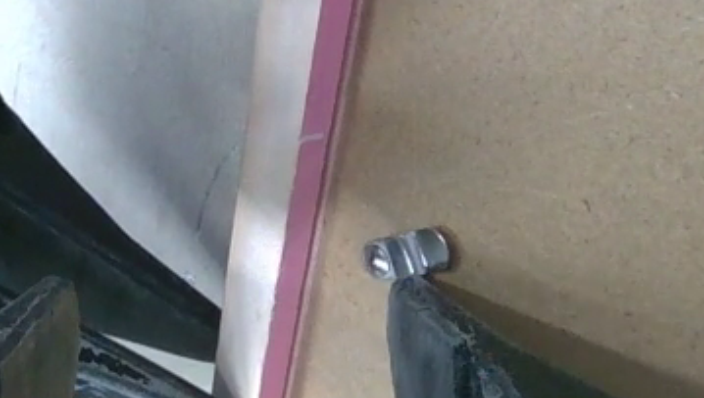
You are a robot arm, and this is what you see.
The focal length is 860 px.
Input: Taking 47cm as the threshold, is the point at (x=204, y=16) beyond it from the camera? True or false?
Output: False.
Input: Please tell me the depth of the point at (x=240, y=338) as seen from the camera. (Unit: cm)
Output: 18.3cm.
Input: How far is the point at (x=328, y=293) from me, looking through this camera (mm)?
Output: 178mm.
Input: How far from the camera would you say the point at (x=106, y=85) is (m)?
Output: 0.232m.
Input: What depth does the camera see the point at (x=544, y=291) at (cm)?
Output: 14.2cm.
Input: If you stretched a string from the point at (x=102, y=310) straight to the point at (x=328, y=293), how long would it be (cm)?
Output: 5.0cm.
